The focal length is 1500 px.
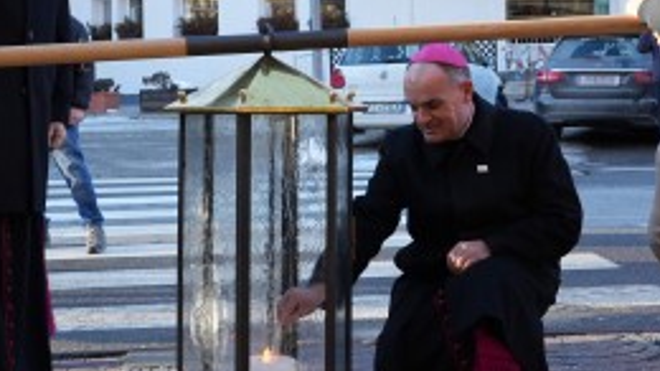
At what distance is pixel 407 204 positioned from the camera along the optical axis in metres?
5.11

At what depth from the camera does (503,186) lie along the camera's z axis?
16.2 ft

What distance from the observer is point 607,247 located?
32.1 ft

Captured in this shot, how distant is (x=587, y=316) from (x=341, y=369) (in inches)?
117

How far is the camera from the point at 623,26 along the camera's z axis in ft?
15.1

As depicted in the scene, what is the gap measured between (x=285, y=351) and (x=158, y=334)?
2854 mm

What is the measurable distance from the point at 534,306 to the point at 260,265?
101cm

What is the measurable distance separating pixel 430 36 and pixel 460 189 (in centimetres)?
73

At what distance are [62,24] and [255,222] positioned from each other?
4.71 ft

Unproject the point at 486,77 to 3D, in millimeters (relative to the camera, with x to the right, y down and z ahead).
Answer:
(1503, -1038, 14415)

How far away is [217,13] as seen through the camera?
3569cm

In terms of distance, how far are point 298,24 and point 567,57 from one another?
16.4 metres

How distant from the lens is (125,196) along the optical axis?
14185mm

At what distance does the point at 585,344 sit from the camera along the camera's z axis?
6.30 meters

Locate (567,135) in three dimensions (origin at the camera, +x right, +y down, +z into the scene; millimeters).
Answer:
(3335, -696, 21074)

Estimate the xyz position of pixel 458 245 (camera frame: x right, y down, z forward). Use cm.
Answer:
(41, 19, 487)

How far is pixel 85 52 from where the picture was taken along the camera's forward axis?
4.34 m

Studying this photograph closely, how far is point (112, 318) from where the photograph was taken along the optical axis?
7592 millimetres
